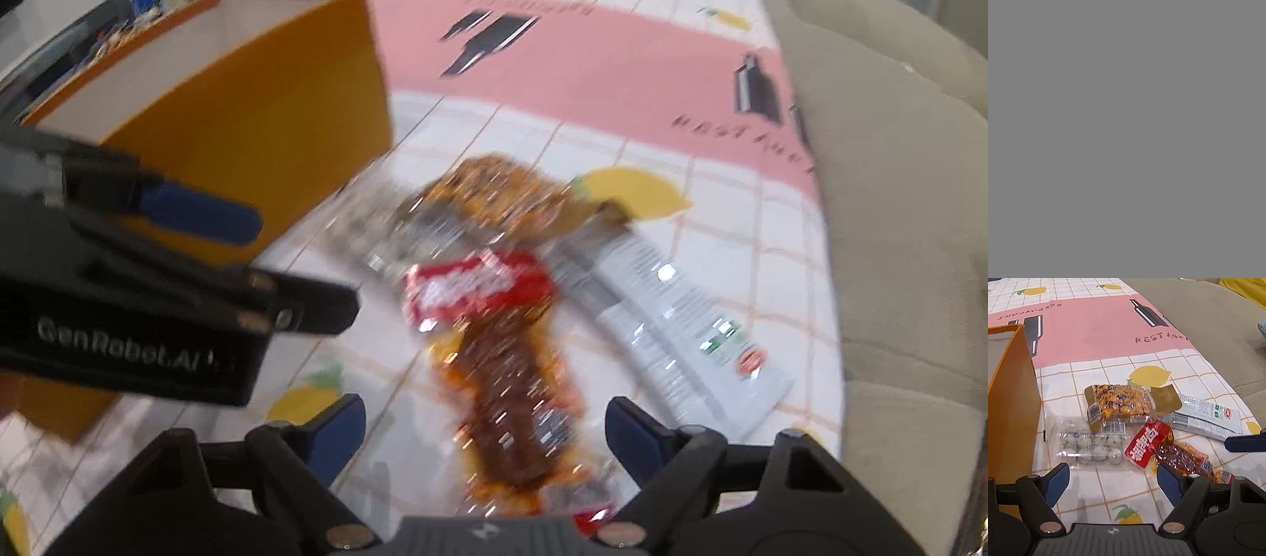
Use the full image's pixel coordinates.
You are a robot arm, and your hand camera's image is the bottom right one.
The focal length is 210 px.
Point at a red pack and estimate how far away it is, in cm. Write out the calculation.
Position in the image: (1148, 443)
Edge pixels: (1136, 433), (1157, 448)
Apparent span = sqrt((1157 - 1136)^2 + (448 - 433)^2) = 26 px
Physical span: about 2.8 cm
Distance = focal length * physical span / apparent span = 210 * 2.8 / 26 = 22.6 cm
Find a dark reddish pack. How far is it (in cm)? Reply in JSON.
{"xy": [1185, 458], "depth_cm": 21.5}
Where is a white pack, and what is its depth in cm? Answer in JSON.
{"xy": [1204, 416], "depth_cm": 25.5}
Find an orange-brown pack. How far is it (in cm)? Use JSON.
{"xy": [1120, 401], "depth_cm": 23.5}
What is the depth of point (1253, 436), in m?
0.172
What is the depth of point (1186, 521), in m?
0.059
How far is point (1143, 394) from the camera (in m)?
0.246
